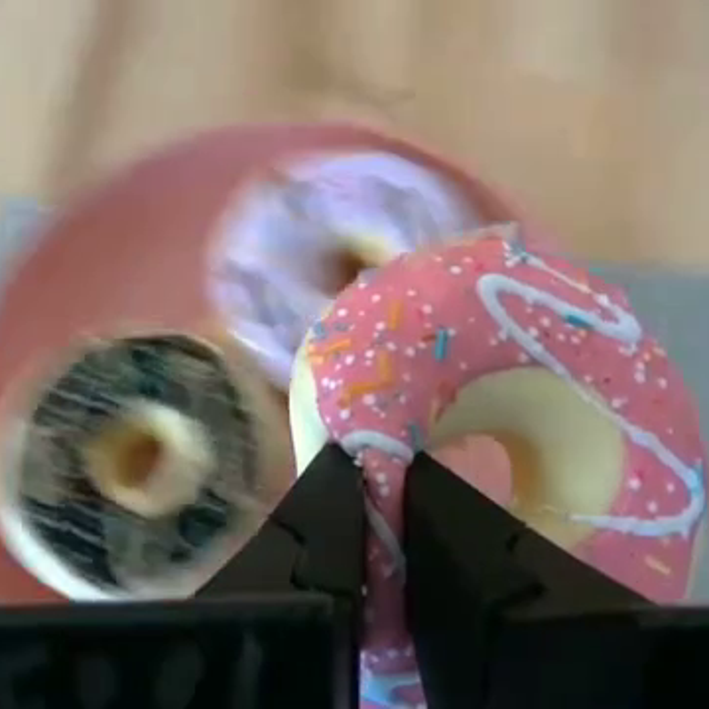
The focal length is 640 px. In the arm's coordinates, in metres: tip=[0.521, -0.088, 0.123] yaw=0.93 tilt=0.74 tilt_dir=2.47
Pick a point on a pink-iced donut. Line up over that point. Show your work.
Pink-iced donut: pixel (518, 394)
Where the gripper would land: (385, 471)
Offset right in the image ≈ 0.022 m
Offset up in the image ≈ 0.012 m
Image right, in the arm's axes = (cos(yaw), sin(yaw)) = (cos(0.93), sin(0.93)) = (0.598, 0.802)
Image up, in the arm's axes = (-sin(yaw), cos(yaw)) = (-0.802, 0.598)
Move = offset right * image right + offset up * image up = 0.022 * (0.598, 0.802) + 0.012 * (-0.802, 0.598) = (0.004, 0.025) m
New position = tip + move = (0.521, -0.088) + (0.004, 0.025) = (0.525, -0.063) m
Distance to move = sqrt(0.004^2 + 0.025^2) = 0.025 m
Lined up already (within 0.02 m)? 0.025 >= 0.02, so no
